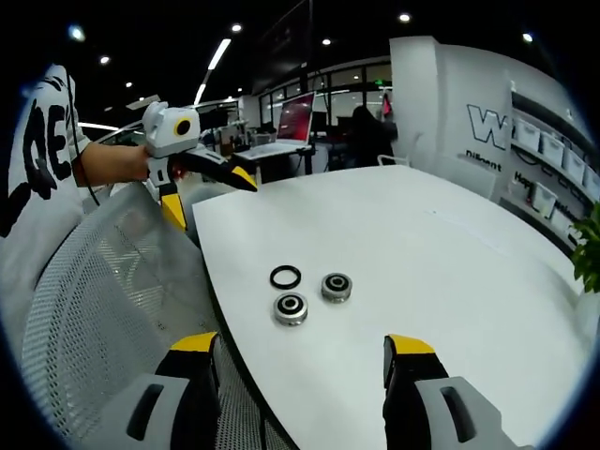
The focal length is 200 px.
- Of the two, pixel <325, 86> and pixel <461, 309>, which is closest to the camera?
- Pixel <461, 309>
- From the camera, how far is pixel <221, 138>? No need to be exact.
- 124 in
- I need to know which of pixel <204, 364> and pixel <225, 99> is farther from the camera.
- Pixel <225, 99>
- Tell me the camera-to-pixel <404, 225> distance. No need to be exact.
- 17 in
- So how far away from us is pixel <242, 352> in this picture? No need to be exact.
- 7 in
